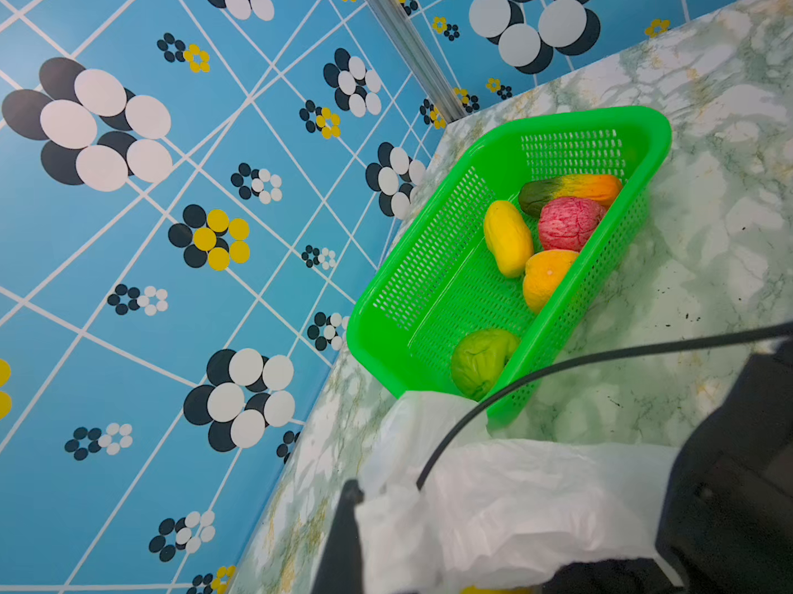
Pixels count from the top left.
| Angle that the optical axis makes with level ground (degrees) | 36 |
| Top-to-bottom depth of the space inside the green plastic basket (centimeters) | 9 |
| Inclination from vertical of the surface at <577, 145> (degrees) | 13 |
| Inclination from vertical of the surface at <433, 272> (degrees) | 10 |
